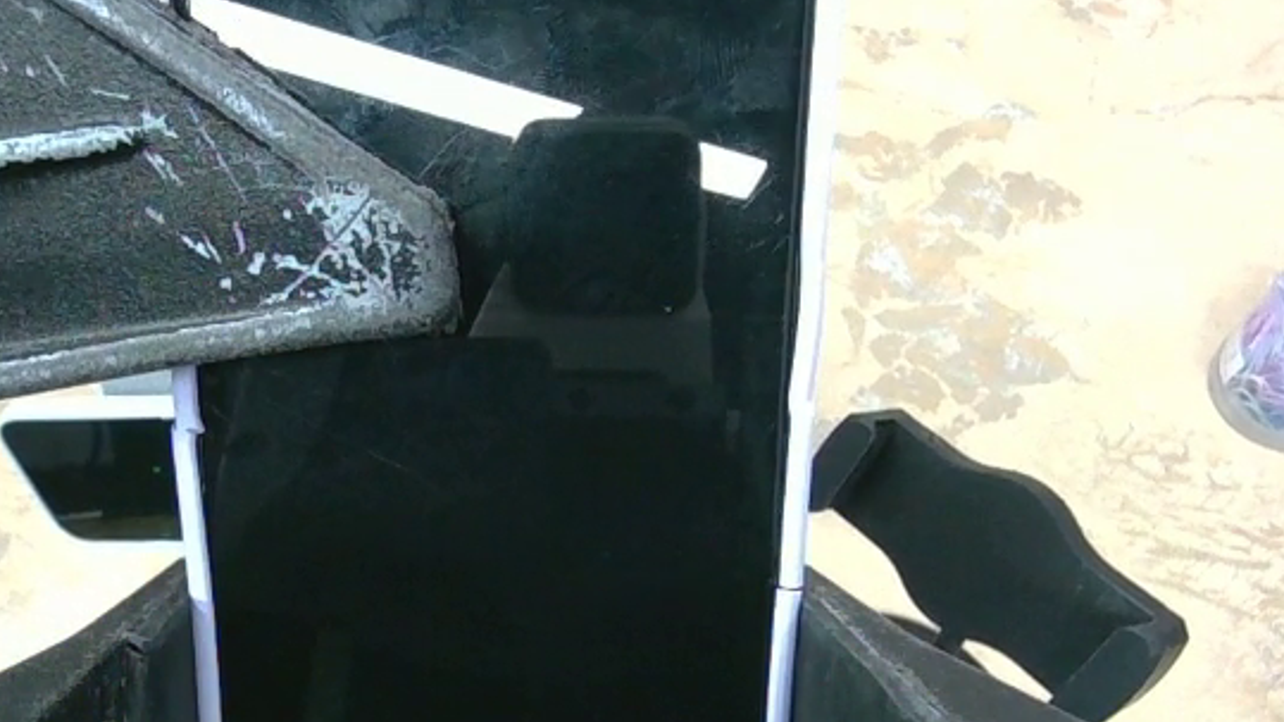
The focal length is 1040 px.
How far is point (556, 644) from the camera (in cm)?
12.1
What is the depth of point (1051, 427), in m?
0.431
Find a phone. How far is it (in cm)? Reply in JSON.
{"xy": [491, 503], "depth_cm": 11.9}
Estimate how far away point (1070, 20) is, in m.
0.504
